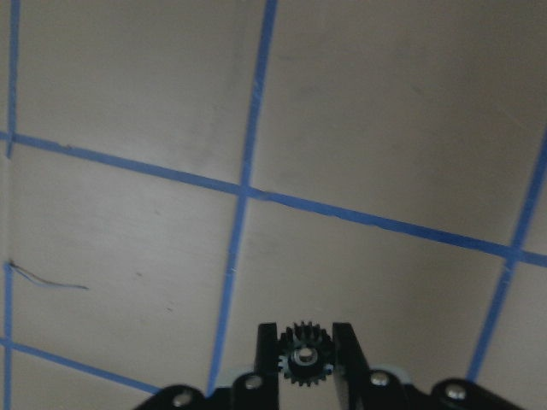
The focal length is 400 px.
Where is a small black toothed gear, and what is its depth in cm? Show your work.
Position in the image: (306, 348)
Opposite edges: (305, 325), (305, 383)
Span in the image = 383 − 325 = 58 px
Real span ≈ 2.0 cm
Distance = focal length × real span ÷ span in the image = 400 × 2.0 ÷ 58 = 13.8 cm
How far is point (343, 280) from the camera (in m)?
0.370
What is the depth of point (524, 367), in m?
0.357
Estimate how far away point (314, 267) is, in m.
0.373
